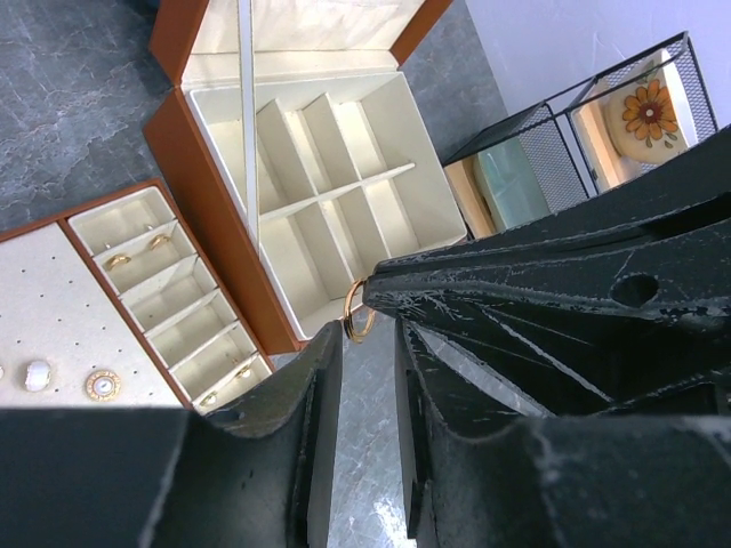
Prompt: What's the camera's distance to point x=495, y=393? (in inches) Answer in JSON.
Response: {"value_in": 20.6}

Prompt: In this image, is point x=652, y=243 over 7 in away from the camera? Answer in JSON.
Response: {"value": false}

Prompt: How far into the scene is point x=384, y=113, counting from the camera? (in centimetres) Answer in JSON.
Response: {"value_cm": 43.6}

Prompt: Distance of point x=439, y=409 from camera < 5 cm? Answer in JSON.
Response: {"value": false}

